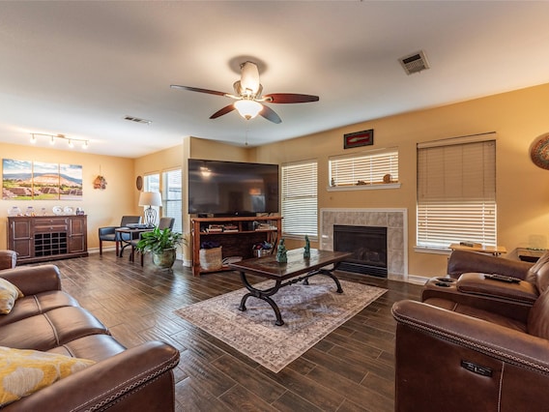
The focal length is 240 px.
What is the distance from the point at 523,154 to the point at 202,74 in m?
3.72

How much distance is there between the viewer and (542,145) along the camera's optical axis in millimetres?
2587

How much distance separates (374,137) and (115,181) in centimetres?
661

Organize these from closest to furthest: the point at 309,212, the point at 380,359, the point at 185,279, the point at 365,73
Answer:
the point at 380,359
the point at 365,73
the point at 185,279
the point at 309,212

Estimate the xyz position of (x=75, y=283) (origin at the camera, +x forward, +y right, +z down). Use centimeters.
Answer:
(383, -297, 117)

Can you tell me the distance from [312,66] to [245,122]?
1.86 m

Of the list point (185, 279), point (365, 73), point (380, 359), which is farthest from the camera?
point (185, 279)

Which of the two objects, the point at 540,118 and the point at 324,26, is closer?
the point at 324,26

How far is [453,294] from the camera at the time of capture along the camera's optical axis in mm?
1649

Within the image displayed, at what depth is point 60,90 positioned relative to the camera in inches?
115

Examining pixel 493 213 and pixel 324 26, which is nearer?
pixel 324 26

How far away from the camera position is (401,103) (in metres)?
3.16

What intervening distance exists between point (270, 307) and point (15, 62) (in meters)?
3.41

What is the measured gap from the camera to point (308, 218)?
4.86 metres

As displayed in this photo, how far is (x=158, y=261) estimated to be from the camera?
175 inches

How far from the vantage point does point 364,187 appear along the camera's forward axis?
404cm

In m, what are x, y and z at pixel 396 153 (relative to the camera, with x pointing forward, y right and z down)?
(3.71, 1.91, -0.82)

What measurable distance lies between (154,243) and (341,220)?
336 cm

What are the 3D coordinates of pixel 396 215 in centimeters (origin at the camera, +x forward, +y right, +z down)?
(369, 190, 14)

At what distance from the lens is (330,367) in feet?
5.75

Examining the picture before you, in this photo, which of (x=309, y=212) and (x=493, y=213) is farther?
(x=309, y=212)

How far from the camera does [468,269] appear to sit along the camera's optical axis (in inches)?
78.6

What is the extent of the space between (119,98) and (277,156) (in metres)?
2.97
